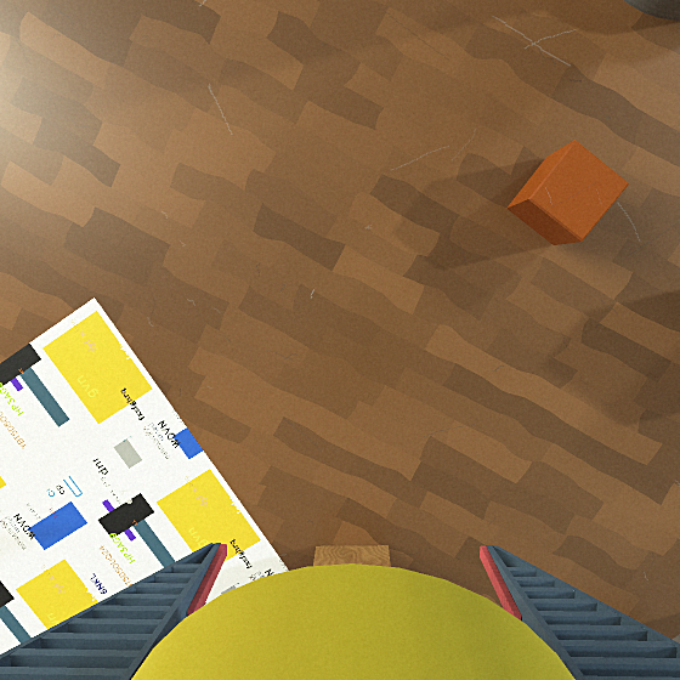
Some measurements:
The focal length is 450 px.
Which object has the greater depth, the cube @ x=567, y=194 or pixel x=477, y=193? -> pixel x=477, y=193
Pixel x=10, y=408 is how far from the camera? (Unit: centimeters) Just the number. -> 24.4
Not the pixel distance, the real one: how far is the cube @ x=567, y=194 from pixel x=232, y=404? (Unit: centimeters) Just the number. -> 18.7
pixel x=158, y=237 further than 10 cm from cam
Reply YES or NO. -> YES
